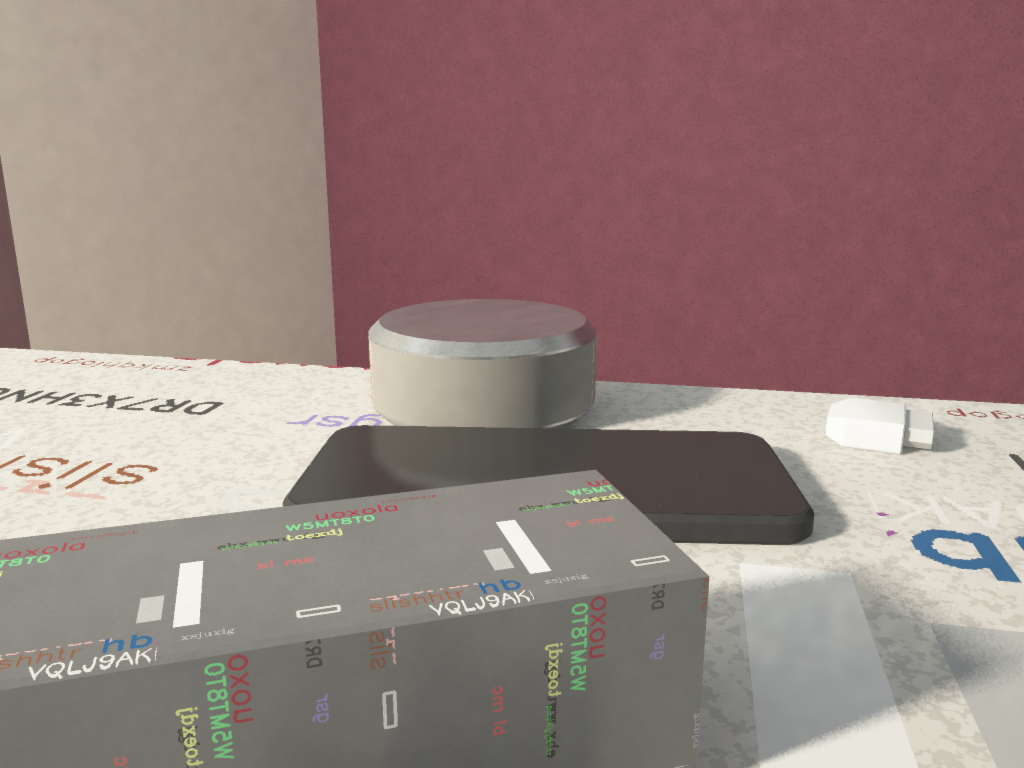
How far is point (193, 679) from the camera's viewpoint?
0.367ft

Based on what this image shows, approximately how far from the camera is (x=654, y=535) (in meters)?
0.14

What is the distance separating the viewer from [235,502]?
25.2 cm

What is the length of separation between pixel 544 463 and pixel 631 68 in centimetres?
251.5

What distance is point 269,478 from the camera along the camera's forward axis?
0.883 feet

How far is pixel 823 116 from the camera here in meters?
2.34

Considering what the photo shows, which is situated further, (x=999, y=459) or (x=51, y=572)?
(x=999, y=459)

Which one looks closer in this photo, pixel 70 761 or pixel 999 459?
pixel 70 761

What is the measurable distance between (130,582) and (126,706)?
0.02m

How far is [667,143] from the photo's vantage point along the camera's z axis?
2.56 m

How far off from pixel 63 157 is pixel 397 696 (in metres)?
2.60

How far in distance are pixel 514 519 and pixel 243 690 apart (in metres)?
0.05

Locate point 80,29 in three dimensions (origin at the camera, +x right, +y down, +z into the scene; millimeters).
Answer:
(-1148, -943, 2331)

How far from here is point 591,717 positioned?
0.13m

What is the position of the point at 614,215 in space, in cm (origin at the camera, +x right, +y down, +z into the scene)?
(31.6, -52.0, 270.2)

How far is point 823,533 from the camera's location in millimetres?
233

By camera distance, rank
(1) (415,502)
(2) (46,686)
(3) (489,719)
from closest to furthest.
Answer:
(2) (46,686), (3) (489,719), (1) (415,502)
